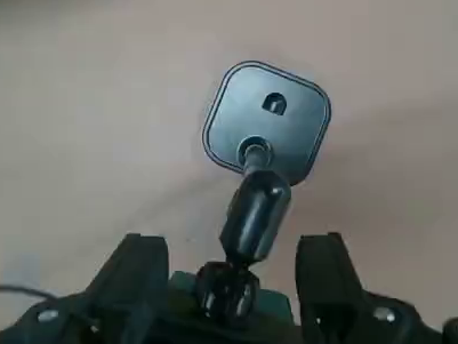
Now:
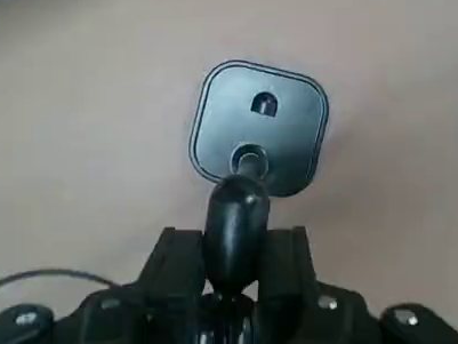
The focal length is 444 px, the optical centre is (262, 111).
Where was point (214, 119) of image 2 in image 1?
[228, 111]
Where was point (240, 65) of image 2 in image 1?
[257, 66]
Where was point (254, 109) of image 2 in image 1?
[264, 106]
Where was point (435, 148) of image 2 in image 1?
[420, 163]
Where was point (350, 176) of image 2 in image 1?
[341, 178]
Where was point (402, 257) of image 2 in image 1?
[378, 256]
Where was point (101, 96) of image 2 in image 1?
[130, 76]
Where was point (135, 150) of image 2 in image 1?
[154, 128]
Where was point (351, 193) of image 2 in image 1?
[340, 193]
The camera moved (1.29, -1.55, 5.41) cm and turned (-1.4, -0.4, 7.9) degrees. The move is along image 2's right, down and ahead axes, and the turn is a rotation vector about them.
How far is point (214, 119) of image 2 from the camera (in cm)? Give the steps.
Match in image 1: (228, 111)
Lens distortion: small
Without the rotation = (228, 111) rotated by (1.4, 0.4, -7.9) degrees = (231, 105)
Disparity in x = 231 − 214 = 17 px
Pixels from centre = 231 − 262 = -31 px
Depth = (focal length × move right − pixels from centre × move ahead) ÷ disparity = (444 × 1.29 − (-31) × 5.41) ÷ 17 = (572.76 − (-167.71)) ÷ 17 = 740.47 ÷ 17 = 43.6 cm
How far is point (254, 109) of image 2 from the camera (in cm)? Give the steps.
Match in image 1: (264, 106)
Lens distortion: small
Without the rotation = (264, 106) rotated by (1.4, 0.4, -7.9) degrees = (266, 95)
Disparity in y = 95 − 109 = -14 px
Pixels from centre = 95 − 111 = -16 px
Depth = (focal length × move down − pixels from centre × move ahead) ÷ disparity = (444 × (-1.55) − (-16) × 5.41) ÷ (-14) = (-688.2 − (-86.56)) ÷ (-14) = -601.64 ÷ (-14) = 43.0 cm
